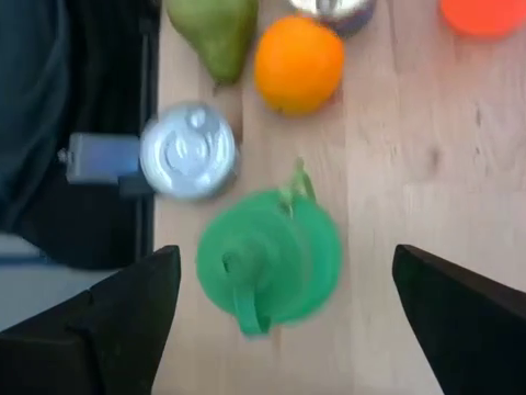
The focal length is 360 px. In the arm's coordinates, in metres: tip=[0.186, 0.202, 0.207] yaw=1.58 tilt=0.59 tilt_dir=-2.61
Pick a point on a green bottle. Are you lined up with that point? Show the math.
Green bottle: pixel (270, 246)
Where the gripper would land: (302, 258)
Error right in the picture ≈ -0.012 m
Error up in the picture ≈ 0.005 m
Picture right, in the arm's axes = (cos(yaw), sin(yaw)) = (cos(1.58), sin(1.58)) = (-0.009, 1.000)
Picture up, in the arm's axes = (-sin(yaw), cos(yaw)) = (-1.000, -0.009)
Move = error right · picture right + error up · picture up = -0.012 · (-0.009, 1.000) + 0.005 · (-1.000, -0.009) = (-0.005, -0.012) m
Goal = tip + move = (0.186, 0.202) + (-0.005, -0.012) = (0.181, 0.190) m
Length of the move = √((-0.005)² + (-0.012)²) = 0.013 m
Lined up (within 0.02 m)? 0.013 < 0.02, so yes
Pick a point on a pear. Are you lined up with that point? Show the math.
Pear: pixel (214, 22)
Where the gripper would land: (302, 258)
Error right in the picture ≈ -0.091 m
Error up in the picture ≈ 0.193 m
Picture right, in the arm's axes = (cos(yaw), sin(yaw)) = (cos(1.58), sin(1.58)) = (-0.009, 1.000)
Picture up, in the arm's axes = (-sin(yaw), cos(yaw)) = (-1.000, -0.009)
Move = error right · picture right + error up · picture up = -0.091 · (-0.009, 1.000) + 0.193 · (-1.000, -0.009) = (-0.192, -0.093) m
Goal = tip + move = (0.186, 0.202) + (-0.192, -0.093) = (-0.006, 0.109) m
Length of the move = √((-0.192)² + (-0.093)²) = 0.213 m
Lined up (within 0.02 m)? 0.213 ≥ 0.02, so no
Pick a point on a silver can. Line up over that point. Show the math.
Silver can: pixel (190, 155)
Where the gripper would land: (302, 258)
Error right in the picture ≈ -0.118 m
Error up in the picture ≈ 0.084 m
Picture right, in the arm's axes = (cos(yaw), sin(yaw)) = (cos(1.58), sin(1.58)) = (-0.009, 1.000)
Picture up, in the arm's axes = (-sin(yaw), cos(yaw)) = (-1.000, -0.009)
Move = error right · picture right + error up · picture up = -0.118 · (-0.009, 1.000) + 0.084 · (-1.000, -0.009) = (-0.083, -0.119) m
Goal = tip + move = (0.186, 0.202) + (-0.083, -0.119) = (0.103, 0.083) m
Length of the move = √((-0.083)² + (-0.119)²) = 0.145 m
Lined up to begin with (within 0.02 m)? 0.145 ≥ 0.02, so no
